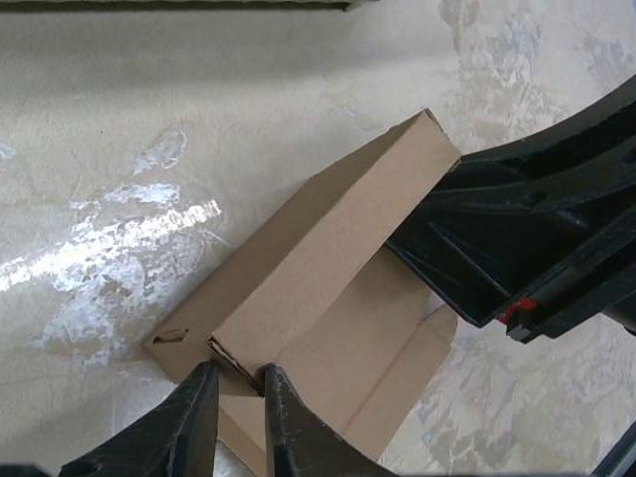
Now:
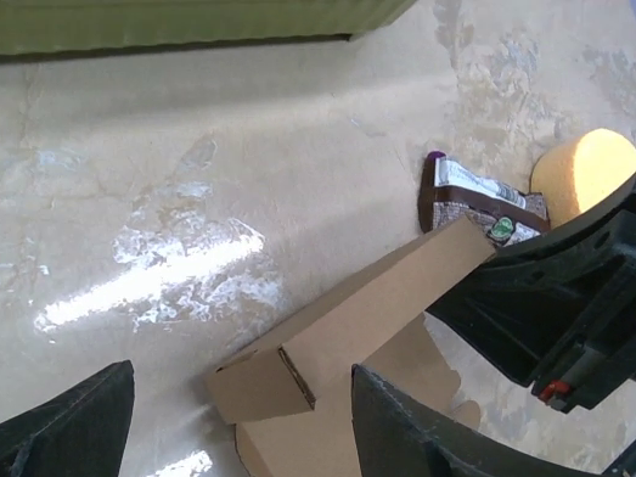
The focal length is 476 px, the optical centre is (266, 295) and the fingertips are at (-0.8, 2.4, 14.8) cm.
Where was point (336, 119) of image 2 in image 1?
[328, 108]
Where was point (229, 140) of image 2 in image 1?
[201, 131]
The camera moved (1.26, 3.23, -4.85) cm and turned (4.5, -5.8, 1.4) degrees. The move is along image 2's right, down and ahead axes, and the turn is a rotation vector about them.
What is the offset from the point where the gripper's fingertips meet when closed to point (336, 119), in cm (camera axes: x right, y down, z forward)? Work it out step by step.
Same point in image 1: (328, 108)
Lens distortion: small
Without the rotation = (328, 108) rotated by (-4.5, 5.8, -1.4) degrees = (371, 145)
Disparity in x = 371 - 336 = 35 px
Pixels from centre = 371 - 266 = 105 px
Depth = (focal length * move right - pixels from centre * move ahead) / disparity = (476 * 1.26 - 105 * (-4.85)) / 35 = (599.76 - (-509.25)) / 35 = 1109.01 / 35 = 31.7 cm
Right of the camera = (x - centre x) * depth / focal length = (336 - 266) * 31.7 / 476 = 4.7 cm
Down from the camera = (y - centre y) * depth / focal length = (119 - 295) * 31.7 / 476 = -11.7 cm
Offset = (right, down, depth) - fingertips = (4.7, -11.7, 31.7) - (-0.8, 2.4, 14.8) = (5.5, -14.1, 16.9) cm
Between the fingers? no
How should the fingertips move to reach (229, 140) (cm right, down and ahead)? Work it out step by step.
Same point in image 1: (201, 131)
Lens distortion: small
Without the rotation = (201, 131) rotated by (-4.5, 5.8, -1.4) degrees = (247, 174)
Disparity in y = 174 - 140 = 34 px
Pixels from centre = 174 - 295 = -121 px
Depth = (focal length * move down - pixels from centre * move ahead) / disparity = (476 * 3.23 - (-121) * (-4.85)) / 34 = (1537.48 - 586.85) / 34 = 950.63 / 34 = 28.0 cm
Right of the camera = (x - centre x) * depth / focal length = (229 - 266) * 28.0 / 476 = -2.2 cm
Down from the camera = (y - centre y) * depth / focal length = (140 - 295) * 28.0 / 476 = -9.1 cm
Offset = (right, down, depth) - fingertips = (-2.2, -9.1, 28.0) - (-0.8, 2.4, 14.8) = (-1.4, -11.5, 13.2) cm
Between the fingers? no
